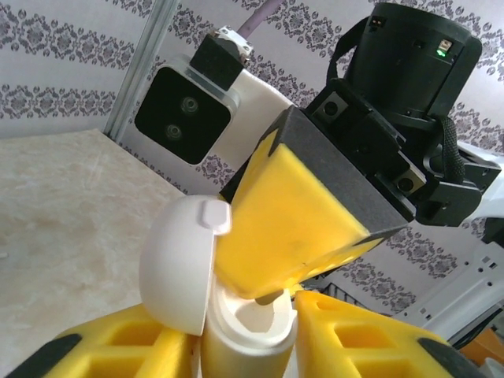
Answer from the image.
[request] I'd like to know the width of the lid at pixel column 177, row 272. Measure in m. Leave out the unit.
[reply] 0.016
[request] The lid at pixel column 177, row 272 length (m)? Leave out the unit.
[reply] 0.031
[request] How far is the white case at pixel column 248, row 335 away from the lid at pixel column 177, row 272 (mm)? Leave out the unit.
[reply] 20
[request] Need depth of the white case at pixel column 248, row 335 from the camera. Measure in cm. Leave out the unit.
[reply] 6.6
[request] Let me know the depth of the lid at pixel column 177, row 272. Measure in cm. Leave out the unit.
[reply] 6.4
